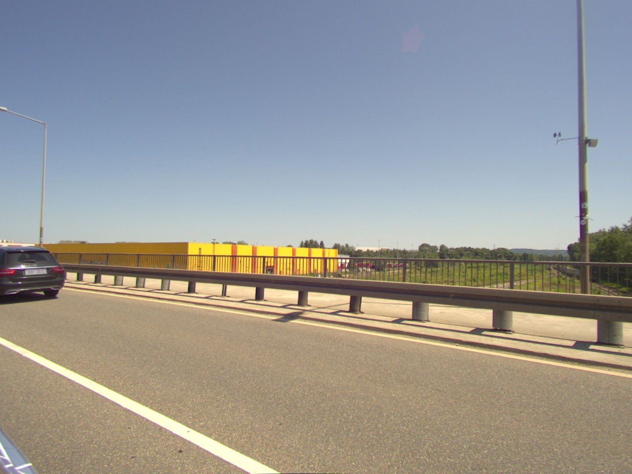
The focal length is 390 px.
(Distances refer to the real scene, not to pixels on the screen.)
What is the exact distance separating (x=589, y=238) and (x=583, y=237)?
0.12 meters

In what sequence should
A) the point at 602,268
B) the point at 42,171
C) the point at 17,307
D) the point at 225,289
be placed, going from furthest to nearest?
the point at 42,171 → the point at 225,289 → the point at 17,307 → the point at 602,268

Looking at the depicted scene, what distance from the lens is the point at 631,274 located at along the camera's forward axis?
727cm

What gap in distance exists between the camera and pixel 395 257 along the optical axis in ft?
33.3

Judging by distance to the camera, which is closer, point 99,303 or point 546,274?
point 546,274

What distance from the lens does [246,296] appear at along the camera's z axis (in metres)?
9.97

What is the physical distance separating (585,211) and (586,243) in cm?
62

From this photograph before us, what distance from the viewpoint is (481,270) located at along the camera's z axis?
8.92 meters

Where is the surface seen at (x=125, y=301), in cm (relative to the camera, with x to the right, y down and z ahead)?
(-496, 163, 1008)

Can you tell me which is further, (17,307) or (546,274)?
(17,307)

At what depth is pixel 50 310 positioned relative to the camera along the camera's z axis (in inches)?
332

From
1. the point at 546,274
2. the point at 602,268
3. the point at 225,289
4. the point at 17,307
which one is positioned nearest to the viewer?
the point at 602,268

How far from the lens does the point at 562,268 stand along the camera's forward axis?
795 cm

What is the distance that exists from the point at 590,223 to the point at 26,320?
11142 mm

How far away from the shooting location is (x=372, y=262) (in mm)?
10680

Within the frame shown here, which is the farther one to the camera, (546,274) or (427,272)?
(427,272)

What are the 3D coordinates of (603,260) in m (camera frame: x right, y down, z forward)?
(5.36, 0.42, 7.53)

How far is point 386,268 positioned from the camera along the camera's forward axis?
409 inches

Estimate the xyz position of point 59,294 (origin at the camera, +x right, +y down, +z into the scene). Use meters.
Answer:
(-6.97, 1.52, 10.47)

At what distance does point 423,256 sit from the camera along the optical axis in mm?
9860

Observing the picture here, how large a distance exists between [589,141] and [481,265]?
3176mm

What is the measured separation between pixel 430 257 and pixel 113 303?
310 inches

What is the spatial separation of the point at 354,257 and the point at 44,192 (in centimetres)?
2097
